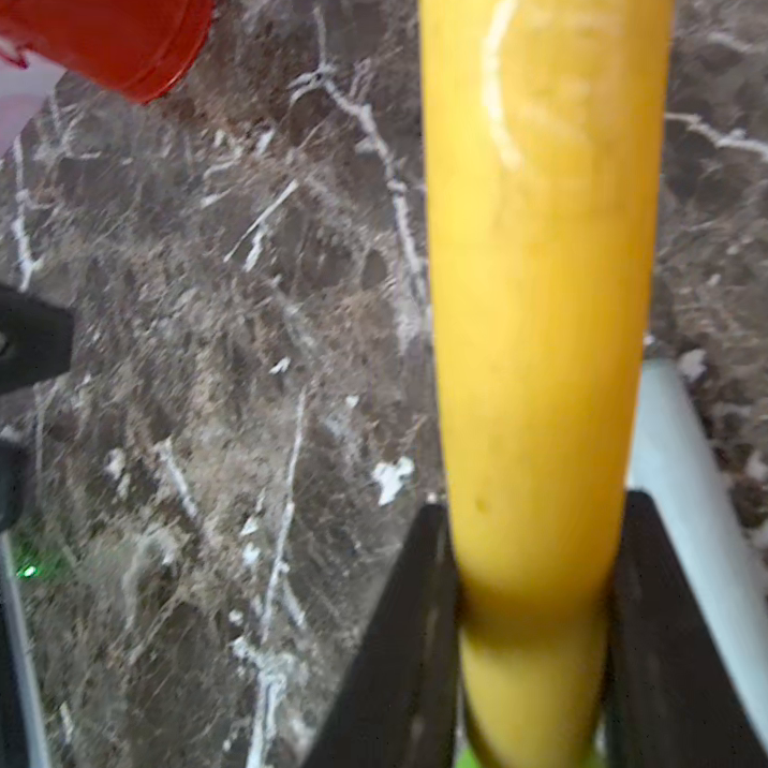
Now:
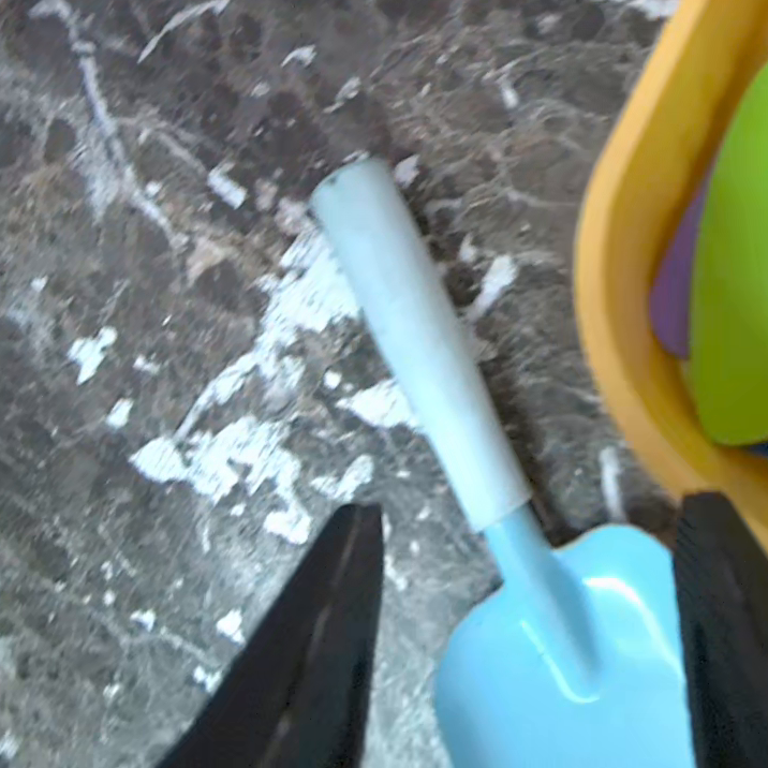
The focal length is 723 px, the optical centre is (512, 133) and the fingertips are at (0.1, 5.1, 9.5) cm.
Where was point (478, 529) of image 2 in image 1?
out of view
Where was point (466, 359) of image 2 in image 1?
[755, 598]
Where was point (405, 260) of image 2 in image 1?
[695, 473]
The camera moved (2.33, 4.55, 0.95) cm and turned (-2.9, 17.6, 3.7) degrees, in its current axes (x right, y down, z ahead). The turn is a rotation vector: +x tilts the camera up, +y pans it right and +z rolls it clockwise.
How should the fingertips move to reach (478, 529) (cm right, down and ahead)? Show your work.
Match in image 1: out of view, so can't triangulate
Estimated depth: about 18.9 cm
Right of the camera: about -0.9 cm
Down from the camera: about 9.7 cm
From the fingertips = (right, down, depth) - fingertips = (-0.9, 9.7, 18.9) - (0.1, 5.1, 9.5) = (-1.0, 4.6, 9.4) cm
Would closing now pinch that exact spot? no
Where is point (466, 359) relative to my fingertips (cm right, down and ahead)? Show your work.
Match in image 1: (755, 598)
Lens distortion: small, but non-square pixels can throw off triangulation
Estimated depth: about 20.0 cm
Right of the camera: about -1.3 cm
Down from the camera: about 5.8 cm
From the fingertips = (right, down, depth) - fingertips = (-1.3, 5.8, 20.0) - (0.1, 5.1, 9.5) = (-1.4, 0.7, 10.5) cm
Would closing now pinch that exact spot? no
